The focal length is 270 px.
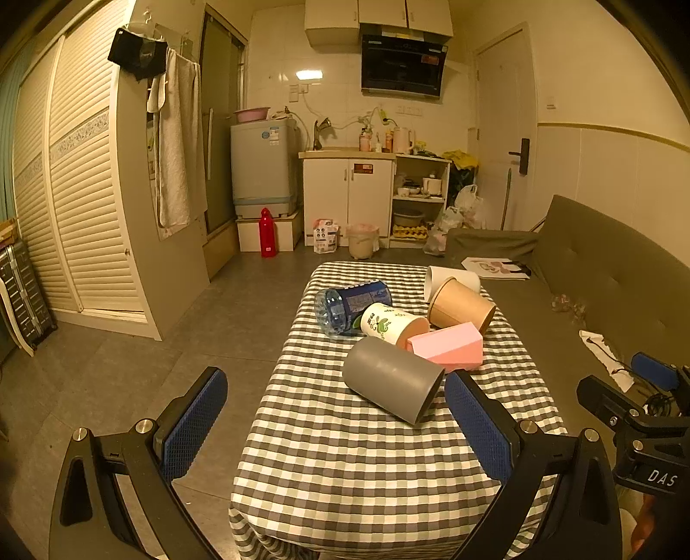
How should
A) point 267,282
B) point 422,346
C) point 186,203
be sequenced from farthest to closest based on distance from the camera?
point 267,282, point 186,203, point 422,346

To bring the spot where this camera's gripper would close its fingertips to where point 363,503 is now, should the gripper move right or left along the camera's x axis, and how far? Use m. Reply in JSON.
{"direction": "right", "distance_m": 0.026}

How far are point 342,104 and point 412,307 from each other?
2.233 m

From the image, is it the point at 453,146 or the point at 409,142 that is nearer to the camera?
the point at 409,142

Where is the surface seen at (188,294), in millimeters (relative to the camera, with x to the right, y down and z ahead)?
(-833, -5, 1354)

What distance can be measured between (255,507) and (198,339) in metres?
1.110

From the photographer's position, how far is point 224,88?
4.745 feet

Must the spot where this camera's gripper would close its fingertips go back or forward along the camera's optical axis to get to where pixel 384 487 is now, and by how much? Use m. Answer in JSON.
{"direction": "forward", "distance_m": 0.064}

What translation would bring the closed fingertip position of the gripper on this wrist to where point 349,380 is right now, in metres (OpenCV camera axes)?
(0.017, 0.059, 0.150)

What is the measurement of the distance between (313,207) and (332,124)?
0.835 meters

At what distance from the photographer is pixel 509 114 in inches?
49.69

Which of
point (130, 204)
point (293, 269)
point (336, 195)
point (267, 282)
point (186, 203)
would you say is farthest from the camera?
point (336, 195)

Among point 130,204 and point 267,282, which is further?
point 267,282

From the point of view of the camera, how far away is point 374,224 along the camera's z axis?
2074mm

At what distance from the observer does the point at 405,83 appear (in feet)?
5.547

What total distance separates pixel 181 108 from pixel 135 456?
58.99 inches

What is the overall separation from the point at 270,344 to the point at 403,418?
953mm

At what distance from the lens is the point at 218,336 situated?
1151 millimetres

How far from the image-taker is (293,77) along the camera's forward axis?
1779 mm

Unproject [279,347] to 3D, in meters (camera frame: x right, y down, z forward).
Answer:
(-0.237, 0.228, 1.109)

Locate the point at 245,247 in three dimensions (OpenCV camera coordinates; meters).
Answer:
(-0.742, -0.392, 2.090)

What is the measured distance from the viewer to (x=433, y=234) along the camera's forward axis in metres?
2.030

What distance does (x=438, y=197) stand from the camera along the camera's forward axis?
202.1cm

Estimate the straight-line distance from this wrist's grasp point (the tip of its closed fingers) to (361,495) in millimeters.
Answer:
160

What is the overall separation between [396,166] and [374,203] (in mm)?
346

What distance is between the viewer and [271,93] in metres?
1.858

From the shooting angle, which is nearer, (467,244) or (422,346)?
(422,346)
